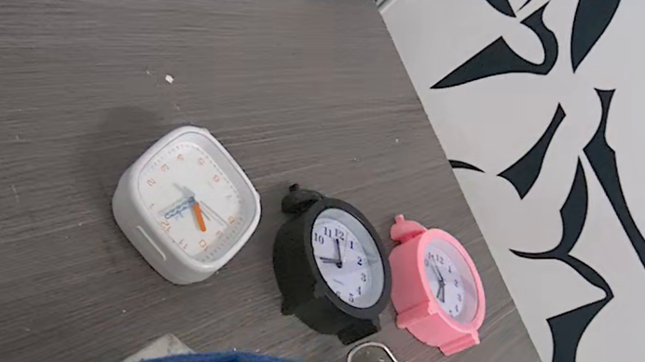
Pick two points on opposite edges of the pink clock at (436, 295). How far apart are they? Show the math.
Physical size ≈ 11.1 cm
Edge pixels: (436, 230), (436, 346)
Size in pixels = 346 - 230 = 116 px
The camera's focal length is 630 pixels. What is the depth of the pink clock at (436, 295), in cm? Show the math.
Depth = focal length × physical size / size in pixels = 630 × 11.1 / 116 = 60.3 cm
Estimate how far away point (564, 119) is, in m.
0.748
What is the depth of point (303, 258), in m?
0.499
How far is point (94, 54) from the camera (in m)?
0.489
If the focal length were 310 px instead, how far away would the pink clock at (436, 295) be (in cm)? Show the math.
Depth = focal length × physical size / size in pixels = 310 × 11.1 / 116 = 29.7 cm
